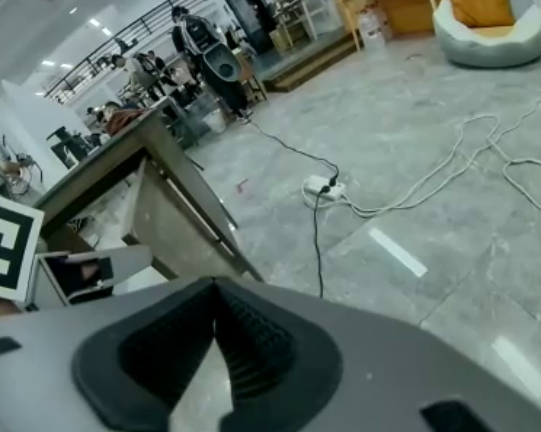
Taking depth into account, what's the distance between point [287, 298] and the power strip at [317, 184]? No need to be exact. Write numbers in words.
forty-three inches
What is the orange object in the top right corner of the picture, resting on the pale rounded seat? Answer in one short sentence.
It is an orange cushion.
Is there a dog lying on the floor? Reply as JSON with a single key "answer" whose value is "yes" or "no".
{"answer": "no"}
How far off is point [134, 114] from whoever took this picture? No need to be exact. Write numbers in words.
twenty-one inches
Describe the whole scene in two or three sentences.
The view is tilted and looks across a large indoor room with a shiny grey floor, with dark gripper parts filling the bottom of the picture. Cables run across the floor to a white power strip, and a wooden table stands on the left. People are in the background at the upper left, and a pale round seat with an orange cushion is at the upper right.
